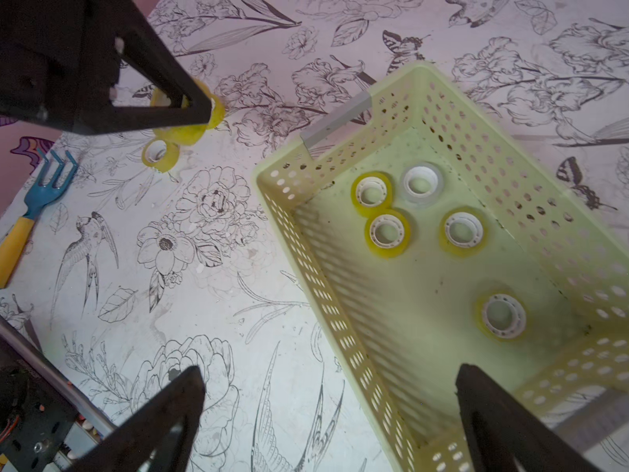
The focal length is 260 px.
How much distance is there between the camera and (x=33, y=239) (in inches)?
17.21

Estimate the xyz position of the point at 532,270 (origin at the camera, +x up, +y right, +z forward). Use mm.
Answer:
(-31, 218, 251)

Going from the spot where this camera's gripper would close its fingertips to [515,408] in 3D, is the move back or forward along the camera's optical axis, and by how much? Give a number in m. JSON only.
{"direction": "back", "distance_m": 0.026}

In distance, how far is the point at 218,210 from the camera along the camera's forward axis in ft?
1.209

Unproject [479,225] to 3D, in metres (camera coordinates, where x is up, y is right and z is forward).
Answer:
(0.010, 0.172, 0.264)

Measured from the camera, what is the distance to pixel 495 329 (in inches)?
9.31

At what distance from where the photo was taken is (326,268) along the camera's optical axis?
0.304 meters

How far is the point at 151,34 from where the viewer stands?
13.3cm

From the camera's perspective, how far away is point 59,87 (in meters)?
0.116

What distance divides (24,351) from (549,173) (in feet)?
2.047

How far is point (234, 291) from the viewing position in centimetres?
32.7

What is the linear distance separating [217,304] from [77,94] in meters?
0.248

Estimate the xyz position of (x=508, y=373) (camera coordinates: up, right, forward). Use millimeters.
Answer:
(-117, 177, 232)

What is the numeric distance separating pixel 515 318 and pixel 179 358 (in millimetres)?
358

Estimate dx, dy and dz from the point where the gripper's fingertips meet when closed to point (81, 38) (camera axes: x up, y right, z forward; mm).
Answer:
(124, -100, 16)

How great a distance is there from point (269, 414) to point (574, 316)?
1.011 feet

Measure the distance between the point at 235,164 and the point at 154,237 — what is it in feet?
0.476

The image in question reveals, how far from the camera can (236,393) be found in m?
0.292

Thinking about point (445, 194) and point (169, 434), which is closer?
point (169, 434)

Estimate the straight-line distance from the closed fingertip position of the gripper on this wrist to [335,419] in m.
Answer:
0.202

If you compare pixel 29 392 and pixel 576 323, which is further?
pixel 29 392

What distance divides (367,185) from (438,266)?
11.7 centimetres

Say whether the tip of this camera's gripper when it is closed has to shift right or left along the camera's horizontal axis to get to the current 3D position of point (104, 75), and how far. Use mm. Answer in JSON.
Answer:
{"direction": "left", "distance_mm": 98}

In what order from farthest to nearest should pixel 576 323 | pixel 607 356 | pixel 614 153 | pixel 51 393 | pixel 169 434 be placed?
pixel 51 393
pixel 614 153
pixel 576 323
pixel 607 356
pixel 169 434

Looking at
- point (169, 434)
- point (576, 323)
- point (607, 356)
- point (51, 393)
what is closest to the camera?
point (169, 434)

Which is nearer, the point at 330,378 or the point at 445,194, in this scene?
the point at 330,378

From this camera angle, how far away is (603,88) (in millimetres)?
282
